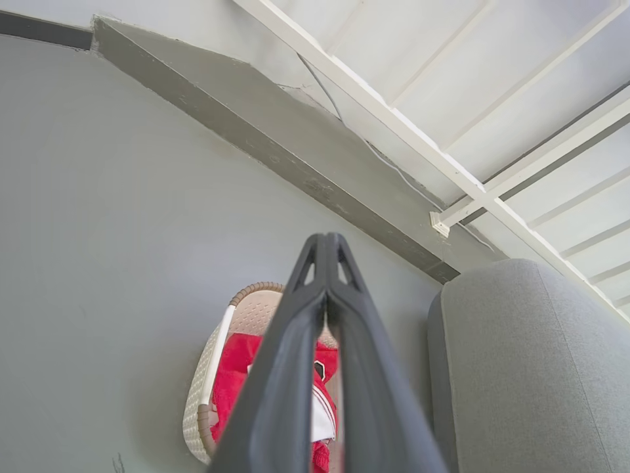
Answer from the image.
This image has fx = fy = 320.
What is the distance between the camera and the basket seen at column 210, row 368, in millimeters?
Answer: About 342 mm.
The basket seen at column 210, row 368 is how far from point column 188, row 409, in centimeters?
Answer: Estimated: 11 cm.
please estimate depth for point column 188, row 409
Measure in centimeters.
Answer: The depth is 40 cm.
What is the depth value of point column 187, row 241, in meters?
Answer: Close to 0.57 m.
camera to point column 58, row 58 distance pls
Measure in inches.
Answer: 24 in or so.
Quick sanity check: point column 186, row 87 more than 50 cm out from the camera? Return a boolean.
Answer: True
